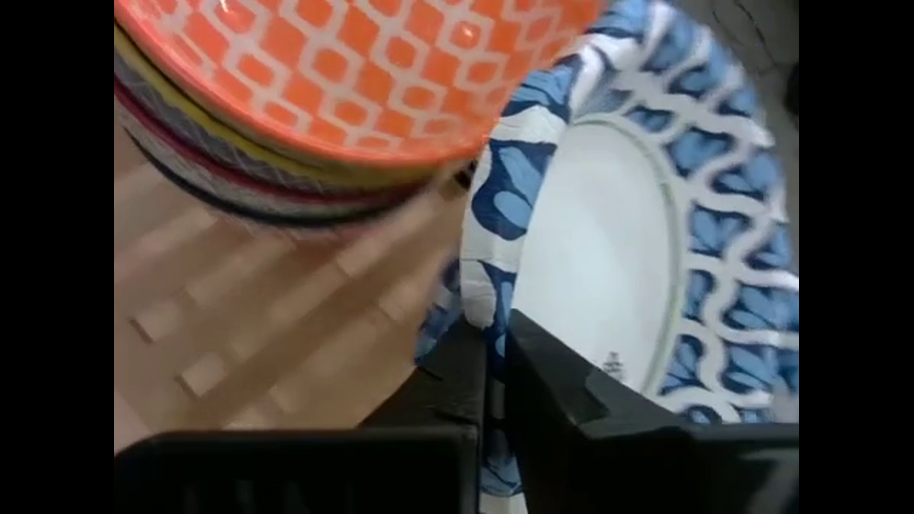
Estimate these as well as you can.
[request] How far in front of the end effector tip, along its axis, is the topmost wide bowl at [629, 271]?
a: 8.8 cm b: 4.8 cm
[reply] b: 4.8 cm
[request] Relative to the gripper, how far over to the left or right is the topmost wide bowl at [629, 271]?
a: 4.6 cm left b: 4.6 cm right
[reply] b: 4.6 cm right
